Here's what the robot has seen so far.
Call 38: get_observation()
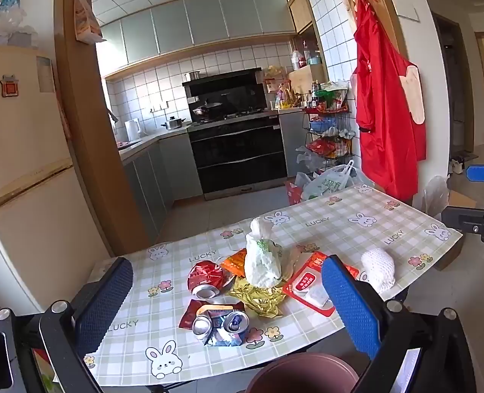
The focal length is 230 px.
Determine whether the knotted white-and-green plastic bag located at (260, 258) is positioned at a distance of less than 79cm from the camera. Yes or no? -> yes
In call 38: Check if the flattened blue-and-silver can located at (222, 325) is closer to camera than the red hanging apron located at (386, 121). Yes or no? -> yes
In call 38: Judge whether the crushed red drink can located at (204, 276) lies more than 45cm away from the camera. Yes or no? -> yes
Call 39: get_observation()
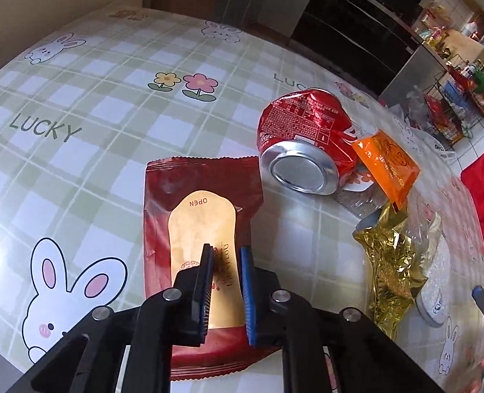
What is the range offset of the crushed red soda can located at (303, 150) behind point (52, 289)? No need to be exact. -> Just about 6cm.
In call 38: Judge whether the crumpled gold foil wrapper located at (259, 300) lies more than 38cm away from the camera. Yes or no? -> yes
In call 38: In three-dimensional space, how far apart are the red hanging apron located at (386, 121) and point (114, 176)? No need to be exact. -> That's roughly 131cm.
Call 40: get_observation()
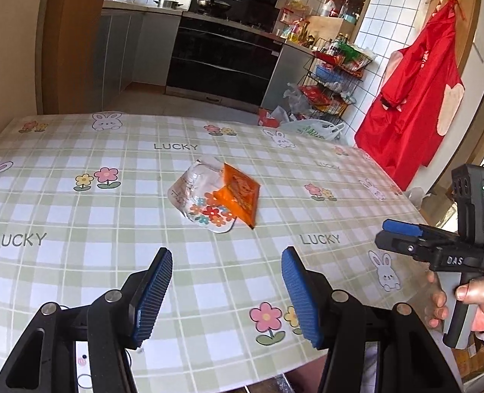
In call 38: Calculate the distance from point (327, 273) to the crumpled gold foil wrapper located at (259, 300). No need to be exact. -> It comes to 43cm.
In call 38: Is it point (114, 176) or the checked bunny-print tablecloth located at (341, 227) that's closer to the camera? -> The closer one is the checked bunny-print tablecloth located at (341, 227).
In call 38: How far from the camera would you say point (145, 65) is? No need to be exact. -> About 219cm.
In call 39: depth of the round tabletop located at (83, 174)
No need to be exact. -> Roughly 15cm.
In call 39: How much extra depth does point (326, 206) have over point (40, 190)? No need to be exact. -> Close to 9cm.
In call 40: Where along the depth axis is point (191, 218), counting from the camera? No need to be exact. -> Looks like 33cm.
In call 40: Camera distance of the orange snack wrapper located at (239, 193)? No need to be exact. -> Maybe 37cm.
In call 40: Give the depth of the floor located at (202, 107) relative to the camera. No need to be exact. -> Maybe 189cm.
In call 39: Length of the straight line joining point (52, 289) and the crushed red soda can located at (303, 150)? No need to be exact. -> About 20cm.
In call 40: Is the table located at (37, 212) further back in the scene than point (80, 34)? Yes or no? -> no
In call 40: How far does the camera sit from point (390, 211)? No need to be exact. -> 56cm or so.
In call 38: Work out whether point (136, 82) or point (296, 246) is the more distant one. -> I'd go with point (136, 82).
